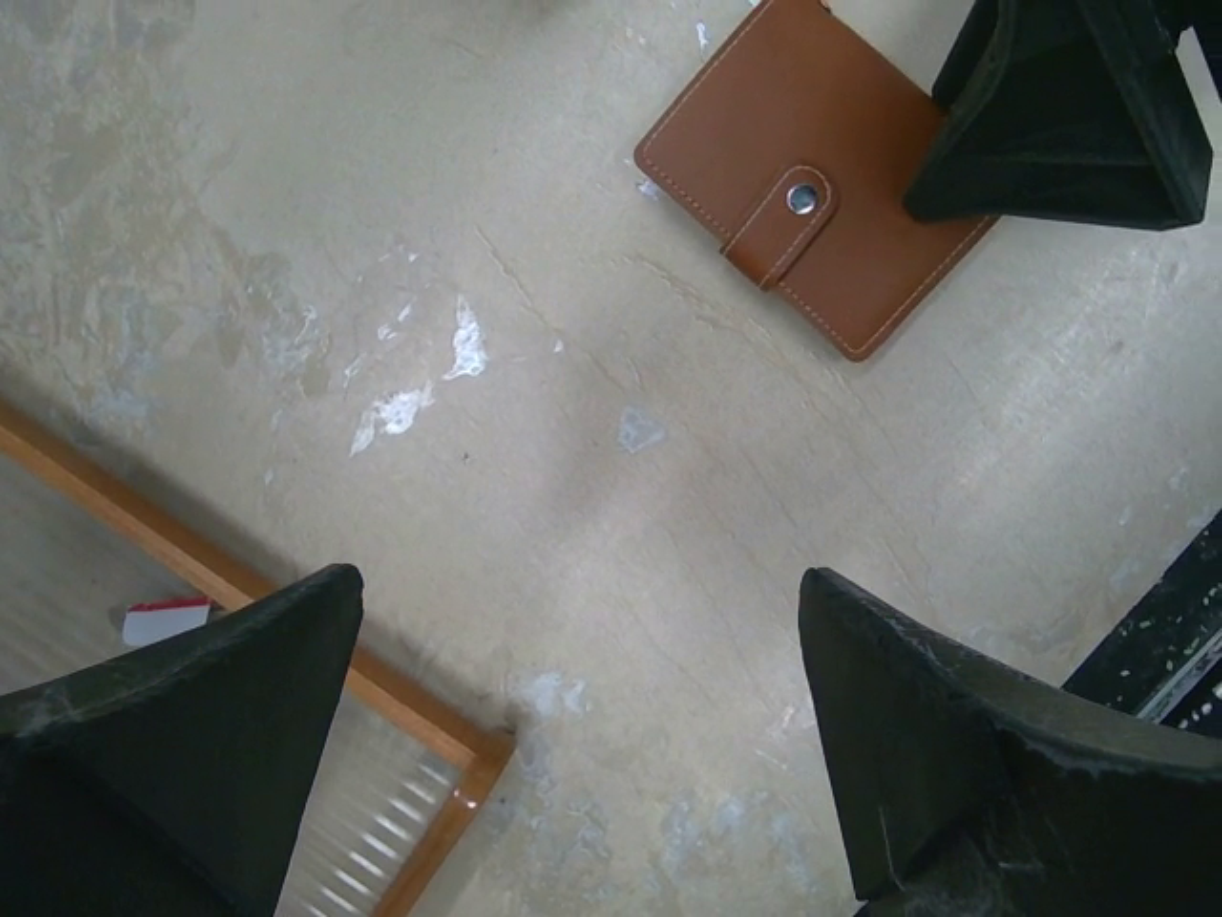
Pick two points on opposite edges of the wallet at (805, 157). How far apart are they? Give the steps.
Actual size ≈ 10.3 cm
Edge pixels: (704, 67), (940, 279)
Size in the image = √((940 - 704)² + (279 - 67)²) = 317 px
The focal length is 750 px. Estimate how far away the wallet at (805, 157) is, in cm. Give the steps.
Distance from the camera = focal length · actual size / size in the image = 750 · 10.3 / 317 = 24.4 cm
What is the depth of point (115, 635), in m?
0.304
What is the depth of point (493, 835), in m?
0.300
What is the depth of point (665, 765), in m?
0.288
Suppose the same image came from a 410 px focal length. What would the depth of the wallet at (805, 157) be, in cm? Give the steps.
Distance from the camera = focal length · actual size / size in the image = 410 · 10.3 / 317 = 13.3 cm
